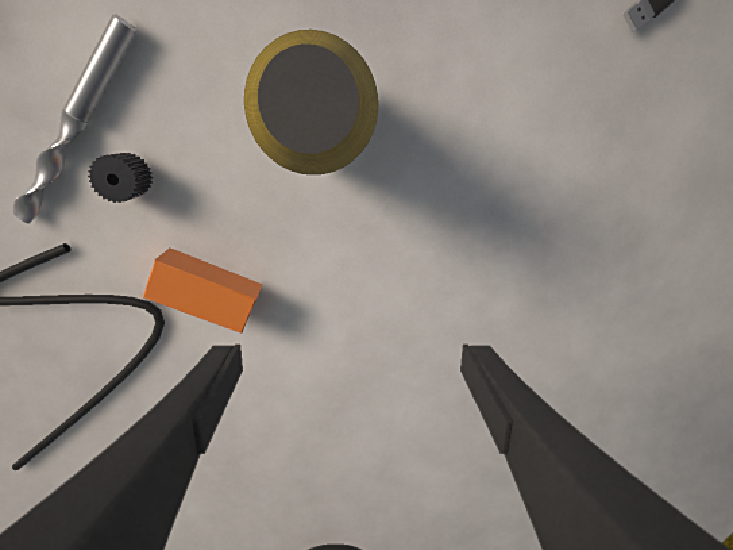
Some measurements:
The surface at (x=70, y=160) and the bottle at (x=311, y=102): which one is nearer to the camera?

The bottle at (x=311, y=102)

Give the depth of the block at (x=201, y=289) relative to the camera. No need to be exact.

25 cm

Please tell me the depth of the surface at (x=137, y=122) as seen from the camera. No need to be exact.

24 cm

